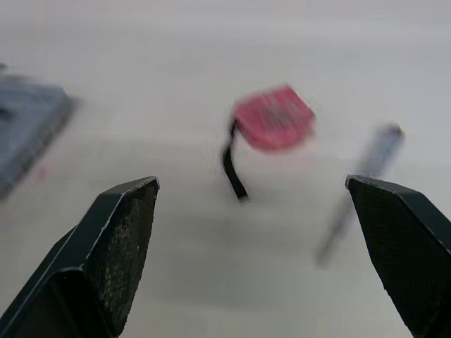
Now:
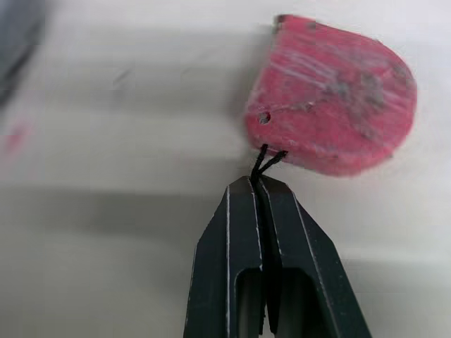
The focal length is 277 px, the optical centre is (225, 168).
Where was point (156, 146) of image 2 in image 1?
[122, 178]
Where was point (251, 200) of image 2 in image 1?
on the gripper
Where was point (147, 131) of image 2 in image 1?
[120, 170]
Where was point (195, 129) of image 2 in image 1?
[145, 170]
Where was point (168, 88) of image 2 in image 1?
[137, 149]
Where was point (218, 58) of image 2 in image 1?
[168, 135]
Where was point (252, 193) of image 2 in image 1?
on the gripper
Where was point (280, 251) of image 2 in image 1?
on the gripper
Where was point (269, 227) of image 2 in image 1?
on the gripper
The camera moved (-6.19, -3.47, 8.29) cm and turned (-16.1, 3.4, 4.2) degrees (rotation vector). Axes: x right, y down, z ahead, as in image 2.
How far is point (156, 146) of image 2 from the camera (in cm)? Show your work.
Same point in image 1: (122, 178)
Lens distortion: small
With the camera's turn undone = (122, 178) rotated by (16.1, -3.4, -4.2) degrees = (98, 107)
Disparity in x = 98 - 156 = -58 px
Pixels from centre = 98 - 225 = -127 px
Depth = (focal length * move right - pixels from centre * move ahead) / disparity = (277 * (-6.19) - (-127) * 8.29) / (-58) = (-1714.63 - (-1052.83)) / (-58) = -661.8 / (-58) = 11.4 cm
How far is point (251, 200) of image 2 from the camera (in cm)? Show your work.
Same point in image 1: it moves with the camera, so can't triangulate
Depth ~ 7.5 cm
